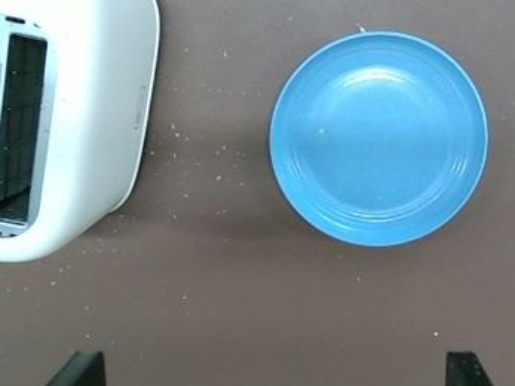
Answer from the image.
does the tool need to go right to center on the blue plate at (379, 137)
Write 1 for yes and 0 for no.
1

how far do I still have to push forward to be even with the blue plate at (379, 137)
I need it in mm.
Roughly 380 mm ahead of the tips.

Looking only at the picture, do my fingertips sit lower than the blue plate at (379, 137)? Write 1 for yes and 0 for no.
1.

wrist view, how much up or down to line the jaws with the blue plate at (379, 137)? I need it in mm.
37 mm up in the tool frame.

